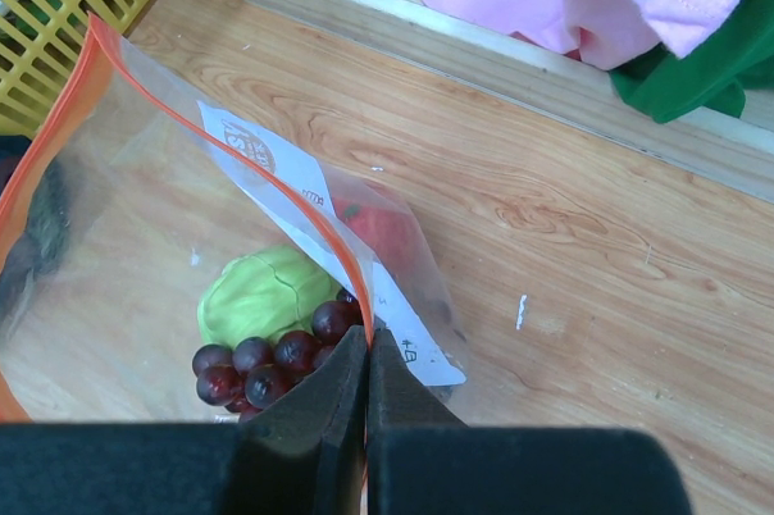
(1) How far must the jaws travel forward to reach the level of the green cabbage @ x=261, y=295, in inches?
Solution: 3.0 in
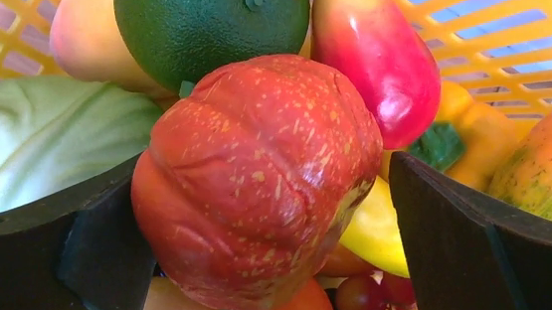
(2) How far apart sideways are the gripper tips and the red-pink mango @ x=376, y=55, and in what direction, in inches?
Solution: right: 1.4 in
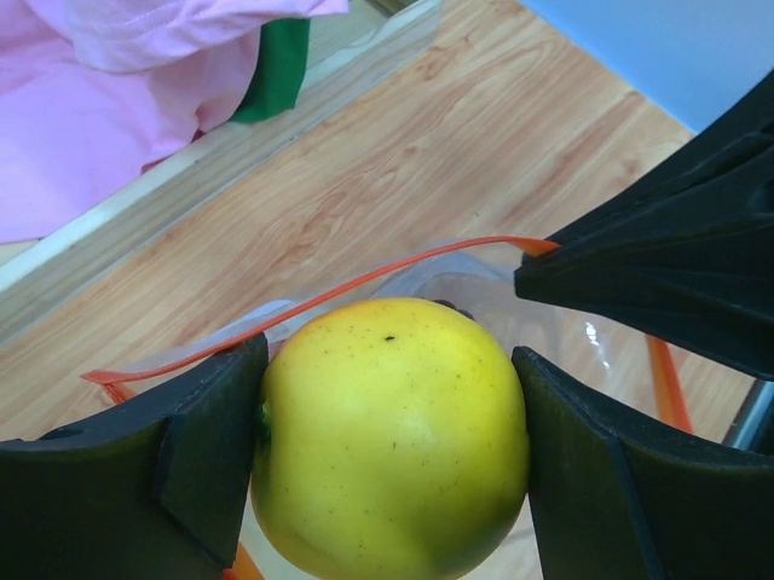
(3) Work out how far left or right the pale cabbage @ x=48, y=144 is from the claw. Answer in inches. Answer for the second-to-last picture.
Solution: left: 2.8 in
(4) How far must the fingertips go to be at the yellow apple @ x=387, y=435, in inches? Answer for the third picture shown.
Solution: 2.0 in
